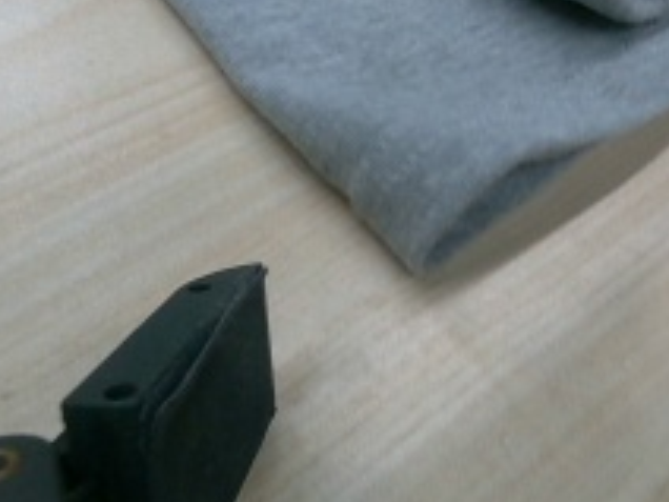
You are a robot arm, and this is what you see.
Estimate the camera's range to the point at (620, 209). Tell me briefly.
Maybe 13.3cm.
How far off is the point at (380, 83) from whoever took this picture? Tell me briefly.
Estimated at 13.8cm.
What's the depth of the point at (235, 326) in this frame? Tell me briefly.
Estimated at 8.2cm.
Can you tell how far the point at (231, 93) is from the camera? Answer in a sentence.
That's 14.7cm.
If I'm looking through this camera, how far away is the point at (528, 285)? Answer in a sentence.
It's roughly 12.4cm from the lens.
How far is the point at (519, 74) from the point at (380, 83)? Tell me briefly.
About 2.9cm.
